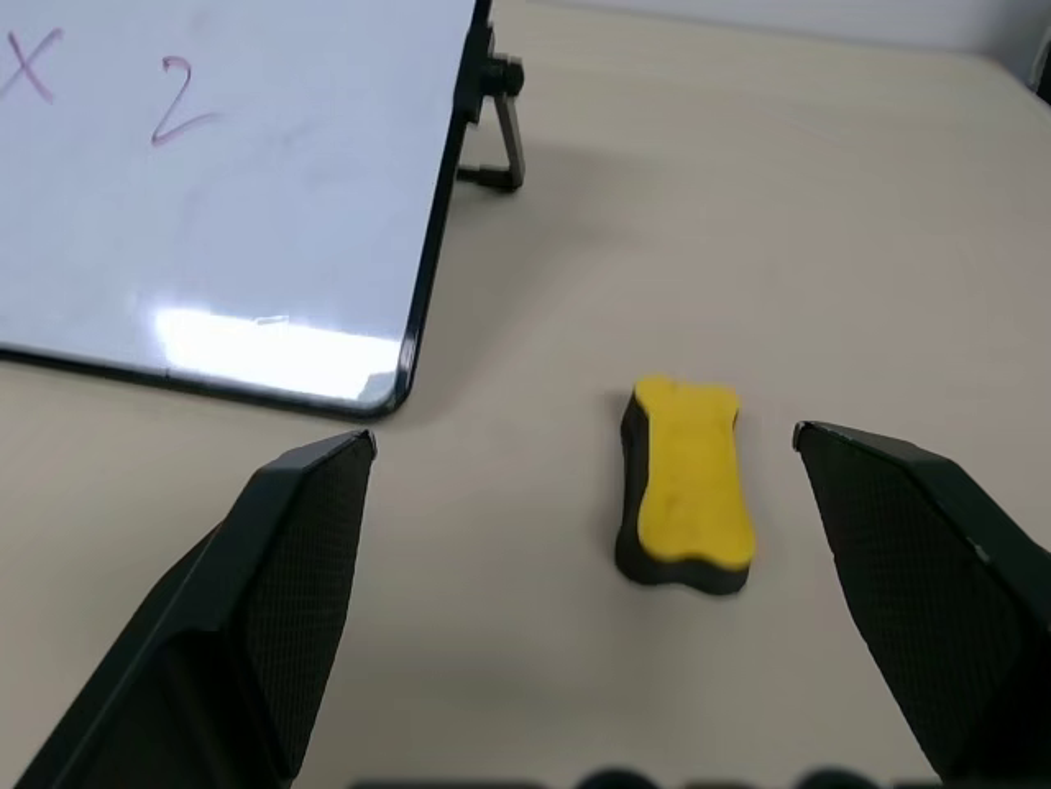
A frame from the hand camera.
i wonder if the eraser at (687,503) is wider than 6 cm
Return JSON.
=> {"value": false}
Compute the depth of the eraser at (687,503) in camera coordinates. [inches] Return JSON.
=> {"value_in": 7.4}
